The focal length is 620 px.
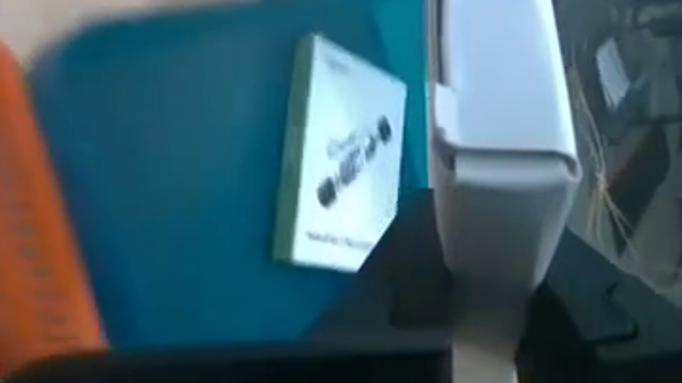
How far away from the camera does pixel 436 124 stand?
0.217 ft

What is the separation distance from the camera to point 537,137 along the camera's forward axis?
65 millimetres

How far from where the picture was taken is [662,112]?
368.3 centimetres

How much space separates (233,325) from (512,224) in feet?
0.840

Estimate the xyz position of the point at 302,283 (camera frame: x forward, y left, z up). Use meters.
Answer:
(0.341, 0.020, -0.048)

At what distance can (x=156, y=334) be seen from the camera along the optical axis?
0.277 meters

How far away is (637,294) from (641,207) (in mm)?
3730

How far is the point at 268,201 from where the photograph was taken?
0.328 metres

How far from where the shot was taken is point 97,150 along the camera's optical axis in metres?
0.261

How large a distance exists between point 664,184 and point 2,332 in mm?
4110

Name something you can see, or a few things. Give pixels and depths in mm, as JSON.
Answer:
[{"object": "card", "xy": [493, 201], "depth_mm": 65}]

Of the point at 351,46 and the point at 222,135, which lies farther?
the point at 351,46

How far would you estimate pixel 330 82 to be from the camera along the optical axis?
34.3 centimetres

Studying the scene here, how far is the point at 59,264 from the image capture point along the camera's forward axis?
0.676 ft

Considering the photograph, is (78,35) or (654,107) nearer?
(78,35)

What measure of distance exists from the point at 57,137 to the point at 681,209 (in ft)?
14.014

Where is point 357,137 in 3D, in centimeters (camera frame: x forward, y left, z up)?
(35.6, -1.0, 3.2)

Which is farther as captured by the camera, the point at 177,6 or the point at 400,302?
the point at 177,6
